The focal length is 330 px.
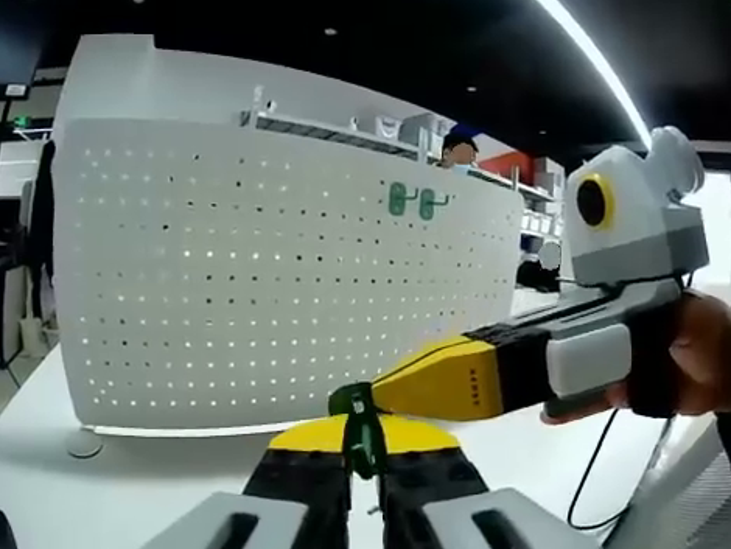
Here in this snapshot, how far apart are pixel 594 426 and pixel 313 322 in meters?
0.476

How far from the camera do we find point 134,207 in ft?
0.910

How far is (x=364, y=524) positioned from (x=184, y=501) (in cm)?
17.7

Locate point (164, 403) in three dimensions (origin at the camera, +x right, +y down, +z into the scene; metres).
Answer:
(-0.239, 0.157, 0.318)

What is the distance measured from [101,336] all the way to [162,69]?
2879mm

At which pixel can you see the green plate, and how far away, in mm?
[358,420], 111 mm

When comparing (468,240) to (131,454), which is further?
(468,240)

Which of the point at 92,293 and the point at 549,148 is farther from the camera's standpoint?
the point at 549,148

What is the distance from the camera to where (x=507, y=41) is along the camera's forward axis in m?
2.109

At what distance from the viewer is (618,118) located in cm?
293.2

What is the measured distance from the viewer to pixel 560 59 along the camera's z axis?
2.197 metres

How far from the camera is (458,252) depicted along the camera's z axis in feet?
1.633

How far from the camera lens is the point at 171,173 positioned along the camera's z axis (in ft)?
0.957

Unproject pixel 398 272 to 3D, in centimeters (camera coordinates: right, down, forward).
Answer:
(4.6, -0.2, 44.8)

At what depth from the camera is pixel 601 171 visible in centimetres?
11.9

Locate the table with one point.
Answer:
(31, 495)

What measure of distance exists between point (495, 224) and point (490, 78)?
3073 mm

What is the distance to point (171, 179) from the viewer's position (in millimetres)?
292

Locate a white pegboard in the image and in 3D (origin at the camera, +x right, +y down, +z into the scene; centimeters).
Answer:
[234,293], at (-14.6, 2.2, 34.6)

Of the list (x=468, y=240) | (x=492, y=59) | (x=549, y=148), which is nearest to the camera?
(x=468, y=240)
